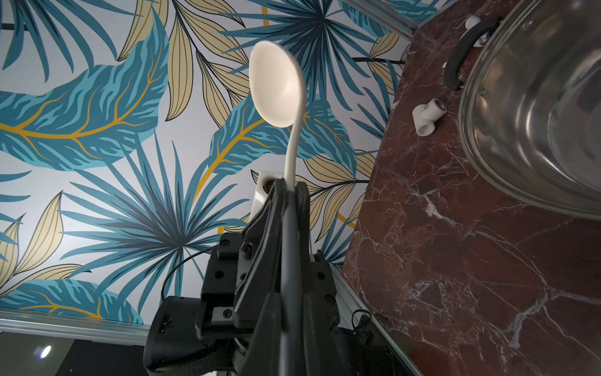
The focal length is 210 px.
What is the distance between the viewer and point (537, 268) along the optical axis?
26.0cm

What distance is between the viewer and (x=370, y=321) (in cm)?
47.3

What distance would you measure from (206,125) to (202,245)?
307mm

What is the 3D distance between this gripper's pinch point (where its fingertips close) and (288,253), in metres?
0.02

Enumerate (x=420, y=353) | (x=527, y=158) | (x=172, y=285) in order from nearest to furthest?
(x=527, y=158)
(x=420, y=353)
(x=172, y=285)

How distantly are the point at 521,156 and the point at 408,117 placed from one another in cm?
30.7

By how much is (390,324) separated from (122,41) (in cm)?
82.5

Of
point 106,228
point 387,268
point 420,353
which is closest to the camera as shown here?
point 420,353

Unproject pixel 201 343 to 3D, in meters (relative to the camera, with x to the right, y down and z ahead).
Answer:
(-0.081, 0.128, 0.182)

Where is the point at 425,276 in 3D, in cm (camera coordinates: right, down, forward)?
(24.1, 15.7, 39.0)

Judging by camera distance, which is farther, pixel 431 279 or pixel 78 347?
pixel 78 347

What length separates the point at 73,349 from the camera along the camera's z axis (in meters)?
0.56

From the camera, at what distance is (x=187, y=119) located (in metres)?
0.54

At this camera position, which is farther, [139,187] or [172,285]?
[172,285]

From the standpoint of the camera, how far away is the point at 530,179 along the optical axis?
0.793ft

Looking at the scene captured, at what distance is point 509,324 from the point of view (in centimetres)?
27.1

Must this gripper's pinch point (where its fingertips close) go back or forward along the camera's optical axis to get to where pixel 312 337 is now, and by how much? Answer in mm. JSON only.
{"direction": "back", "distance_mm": 26}

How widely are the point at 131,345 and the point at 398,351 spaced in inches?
27.04

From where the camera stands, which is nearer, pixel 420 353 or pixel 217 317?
pixel 217 317

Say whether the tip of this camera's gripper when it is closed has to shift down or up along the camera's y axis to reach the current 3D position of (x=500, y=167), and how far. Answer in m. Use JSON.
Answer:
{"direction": "up", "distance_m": 0.069}

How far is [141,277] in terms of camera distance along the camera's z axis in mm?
568

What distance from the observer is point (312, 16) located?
585 millimetres

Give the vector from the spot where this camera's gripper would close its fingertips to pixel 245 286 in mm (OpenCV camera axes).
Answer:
(-30, 6, 30)

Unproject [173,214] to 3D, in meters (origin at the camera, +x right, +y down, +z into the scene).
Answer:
(-0.325, 0.073, 0.564)

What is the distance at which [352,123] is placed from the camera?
65.7 cm

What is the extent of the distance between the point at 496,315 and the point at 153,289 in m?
0.73

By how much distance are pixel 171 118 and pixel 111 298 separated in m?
0.47
